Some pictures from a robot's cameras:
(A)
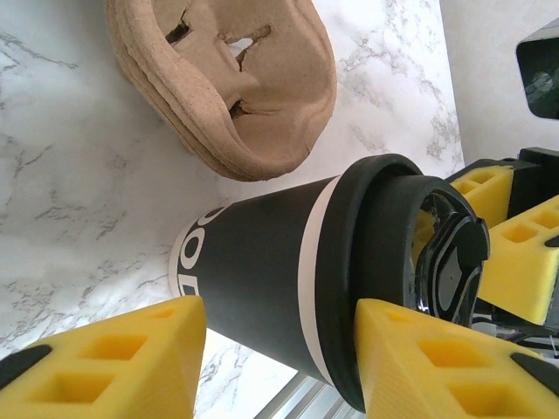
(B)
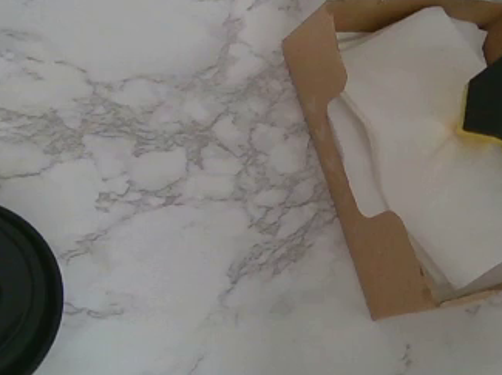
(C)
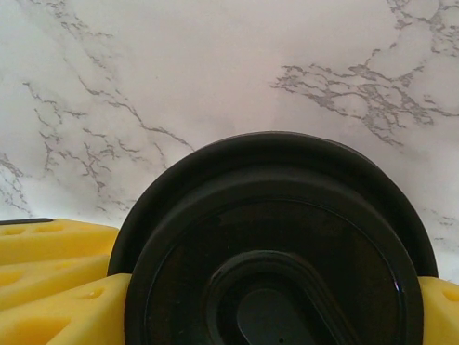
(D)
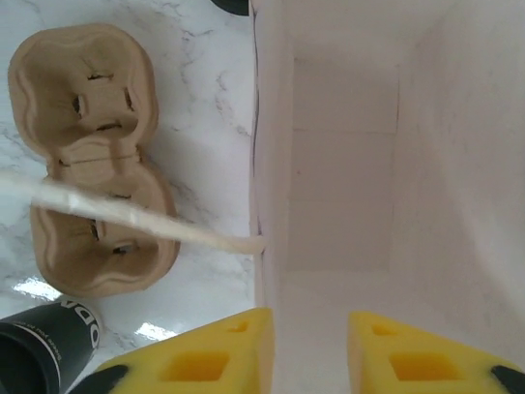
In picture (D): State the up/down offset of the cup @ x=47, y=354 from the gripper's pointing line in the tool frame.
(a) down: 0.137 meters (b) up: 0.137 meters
a
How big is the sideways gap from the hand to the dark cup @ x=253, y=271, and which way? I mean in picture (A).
left: 0.011 meters
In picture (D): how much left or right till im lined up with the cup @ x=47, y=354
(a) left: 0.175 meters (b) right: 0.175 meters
a
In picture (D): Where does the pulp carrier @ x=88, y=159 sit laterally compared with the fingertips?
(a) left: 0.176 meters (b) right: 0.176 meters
a
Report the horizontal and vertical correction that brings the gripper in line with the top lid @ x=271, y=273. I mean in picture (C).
left: 0.000 meters and up: 0.013 meters
